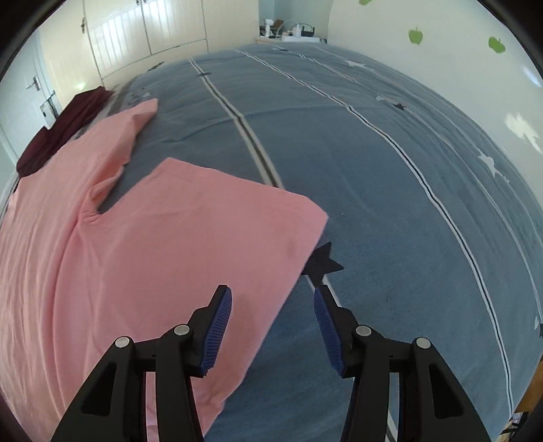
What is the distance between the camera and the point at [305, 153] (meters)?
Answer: About 0.214 meters from the camera.
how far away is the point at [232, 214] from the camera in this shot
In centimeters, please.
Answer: 17.1 centimeters.
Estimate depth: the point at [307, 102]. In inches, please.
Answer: I'd say 11.3 inches.
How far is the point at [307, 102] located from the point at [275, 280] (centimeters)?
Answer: About 29.0 centimeters apart.
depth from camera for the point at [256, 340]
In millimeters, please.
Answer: It's about 125 millimeters away.
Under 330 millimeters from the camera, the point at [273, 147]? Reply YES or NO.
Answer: YES.
